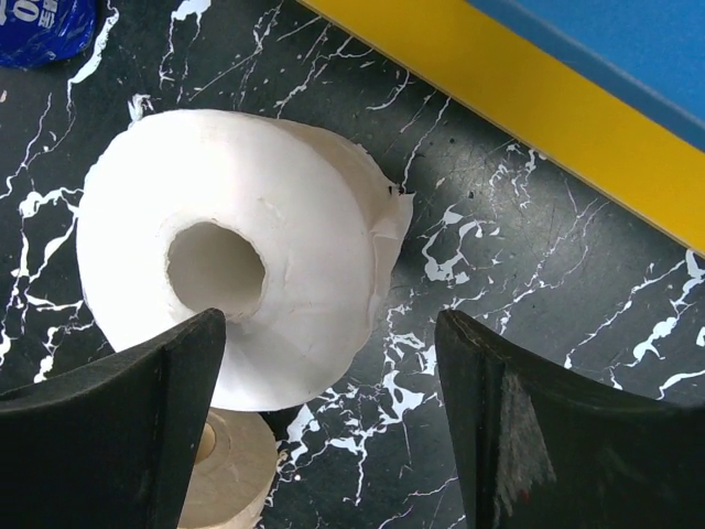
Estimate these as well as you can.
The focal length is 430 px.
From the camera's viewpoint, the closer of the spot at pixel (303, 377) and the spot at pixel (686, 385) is the spot at pixel (303, 377).
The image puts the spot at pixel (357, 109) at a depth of 8.9 inches.
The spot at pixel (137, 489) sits 3.5 inches from the camera.
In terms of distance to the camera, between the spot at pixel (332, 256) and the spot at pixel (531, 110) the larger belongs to the spot at pixel (531, 110).
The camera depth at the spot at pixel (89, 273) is 6.2 inches.
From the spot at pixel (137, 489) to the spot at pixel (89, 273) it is 3.8 inches.
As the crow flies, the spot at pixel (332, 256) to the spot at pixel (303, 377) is 1.8 inches.
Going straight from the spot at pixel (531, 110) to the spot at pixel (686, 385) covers 6.8 inches.
